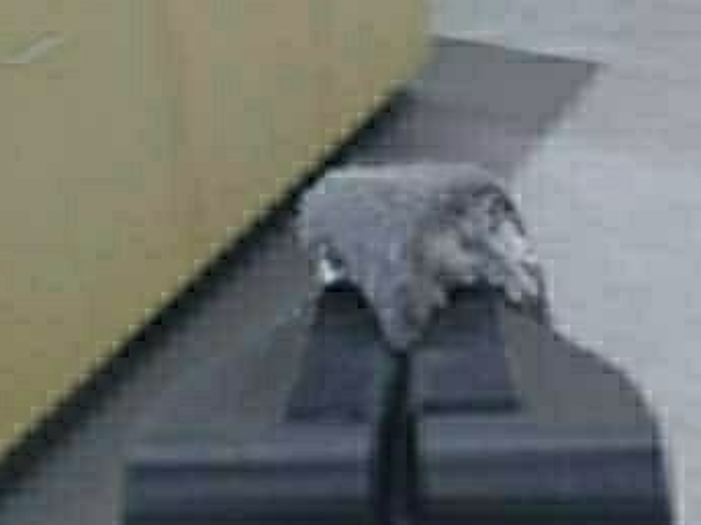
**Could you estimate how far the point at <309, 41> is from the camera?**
It's about 2.21 meters away.

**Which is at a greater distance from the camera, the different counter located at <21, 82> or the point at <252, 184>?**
The more distant is the point at <252, 184>.

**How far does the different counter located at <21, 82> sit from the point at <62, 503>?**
About 0.57 meters apart.

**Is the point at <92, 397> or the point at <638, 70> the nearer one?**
The point at <92, 397> is closer.

